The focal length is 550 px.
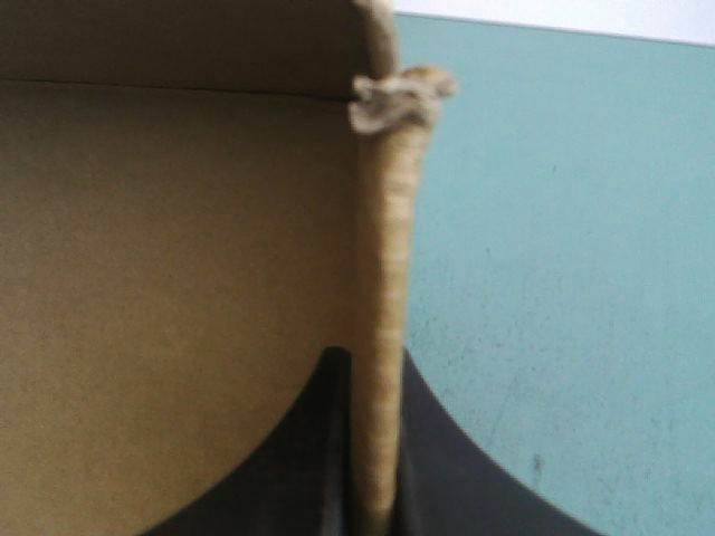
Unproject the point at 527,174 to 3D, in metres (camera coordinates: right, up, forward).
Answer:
(0.131, 0.051, 0.423)

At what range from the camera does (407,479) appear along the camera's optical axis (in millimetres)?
72

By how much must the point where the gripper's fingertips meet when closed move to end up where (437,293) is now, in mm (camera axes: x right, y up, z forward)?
(55, -4, 264)

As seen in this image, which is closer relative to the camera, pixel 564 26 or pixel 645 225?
pixel 645 225

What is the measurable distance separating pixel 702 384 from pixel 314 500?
383 millimetres

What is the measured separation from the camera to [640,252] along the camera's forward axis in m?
0.399

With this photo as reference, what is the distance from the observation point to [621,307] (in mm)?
384

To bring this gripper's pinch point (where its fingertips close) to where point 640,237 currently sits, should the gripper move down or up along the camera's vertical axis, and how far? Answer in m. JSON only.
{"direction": "up", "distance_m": 0.036}

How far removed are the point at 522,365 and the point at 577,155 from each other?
172 mm

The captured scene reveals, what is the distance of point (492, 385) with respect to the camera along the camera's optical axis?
1.194ft

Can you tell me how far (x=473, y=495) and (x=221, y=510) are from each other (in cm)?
3.0

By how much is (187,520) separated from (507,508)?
0.119 ft

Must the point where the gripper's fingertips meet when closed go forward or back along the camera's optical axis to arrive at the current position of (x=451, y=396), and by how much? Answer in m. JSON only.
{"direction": "forward", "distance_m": 0.239}

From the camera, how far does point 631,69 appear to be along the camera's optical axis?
462 mm

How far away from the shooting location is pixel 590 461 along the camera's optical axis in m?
0.347

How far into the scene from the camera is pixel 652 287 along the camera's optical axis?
0.389m

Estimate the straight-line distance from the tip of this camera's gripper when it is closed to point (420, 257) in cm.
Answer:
27.9

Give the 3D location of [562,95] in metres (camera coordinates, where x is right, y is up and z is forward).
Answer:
(0.167, 0.119, 0.451)

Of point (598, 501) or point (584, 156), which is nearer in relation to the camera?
point (598, 501)

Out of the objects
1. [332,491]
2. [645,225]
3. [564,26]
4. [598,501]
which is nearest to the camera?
[332,491]

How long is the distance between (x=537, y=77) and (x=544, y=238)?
5.71 inches

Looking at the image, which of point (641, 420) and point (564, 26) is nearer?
point (641, 420)

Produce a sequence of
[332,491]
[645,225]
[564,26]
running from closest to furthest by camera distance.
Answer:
1. [332,491]
2. [645,225]
3. [564,26]

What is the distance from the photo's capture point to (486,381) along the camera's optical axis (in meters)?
0.365

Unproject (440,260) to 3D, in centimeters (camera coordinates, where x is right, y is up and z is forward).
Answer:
(6.0, -1.3, 39.6)

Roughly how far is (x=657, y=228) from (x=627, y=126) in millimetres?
88

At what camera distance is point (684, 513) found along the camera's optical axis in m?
0.337
